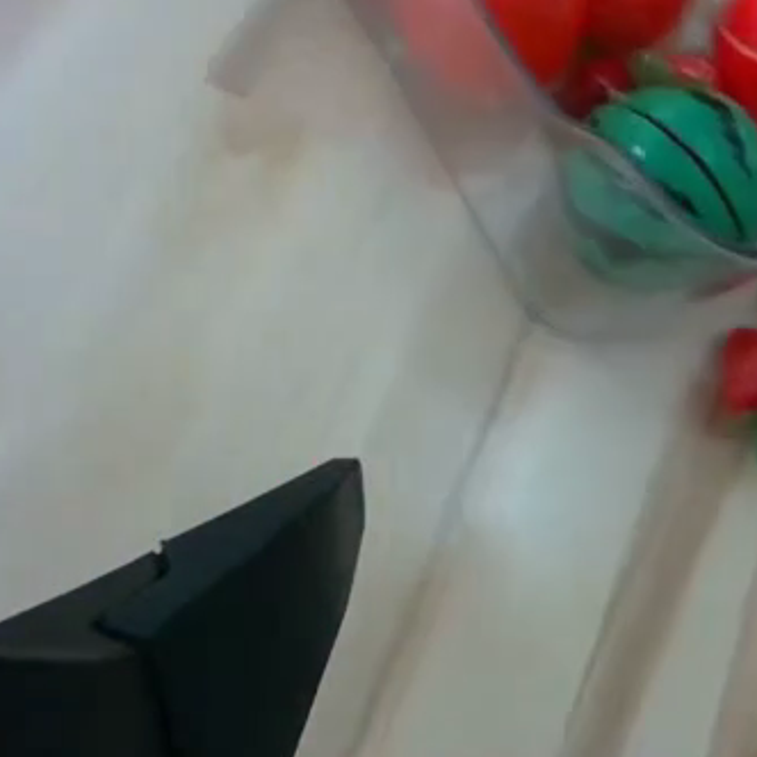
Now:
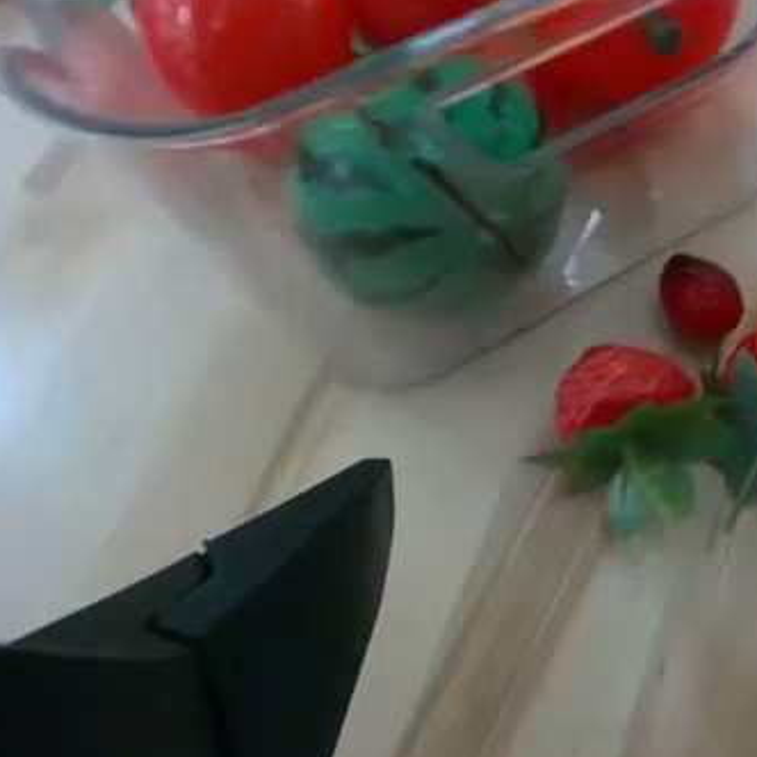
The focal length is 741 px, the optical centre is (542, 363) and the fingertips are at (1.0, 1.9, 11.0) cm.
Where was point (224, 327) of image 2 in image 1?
[442, 263]
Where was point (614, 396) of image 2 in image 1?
out of view
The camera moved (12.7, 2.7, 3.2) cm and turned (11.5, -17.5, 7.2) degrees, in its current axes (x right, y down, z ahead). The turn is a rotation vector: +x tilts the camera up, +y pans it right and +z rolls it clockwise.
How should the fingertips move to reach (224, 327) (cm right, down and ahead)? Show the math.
Same point in image 1: (442, 263)
Lens distortion: small
Corrected for the turn = (442, 263) rotated by (-11.5, 17.5, -7.2) degrees = (668, 412)
Shift in x = 668 - 224 = 444 px
Pixels from centre = 668 - 542 = 126 px
Depth = (focal length × move right - pixels from centre × move ahead) / shift = (741 × 12.7 - 126 × 3.2) / 444 = (9410.7 - 403.2) / 444 = 9007.5 / 444 = 20.3 cm
Right of the camera = (x - centre x) × depth / focal length = (224 - 542) × 20.3 / 741 = -8.7 cm
Down from the camera = (y - centre y) × depth / focal length = (327 - 363) × 20.3 / 741 = -1.0 cm
From the fingertips = (right, down, depth) - fingertips = (-8.7, -1.0, 20.3) - (1.0, 1.9, 11.0) = (-9.7, -2.9, 9.3) cm
Between the fingers? no
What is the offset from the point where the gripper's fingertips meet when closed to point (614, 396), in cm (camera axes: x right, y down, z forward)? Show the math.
Same point in image 1: out of view, so can't triangulate
Estimated depth ≈ 16.1 cm
Right of the camera = (x - centre x) × depth / focal length = (614 - 542) × 16.1 / 741 = 1.6 cm
Down from the camera = (y - centre y) × depth / focal length = (396 - 363) × 16.1 / 741 = 0.7 cm
From the fingertips = (right, down, depth) - fingertips = (1.6, 0.7, 16.1) - (1.0, 1.9, 11.0) = (0.6, -1.2, 5.1) cm
Between the fingers? no
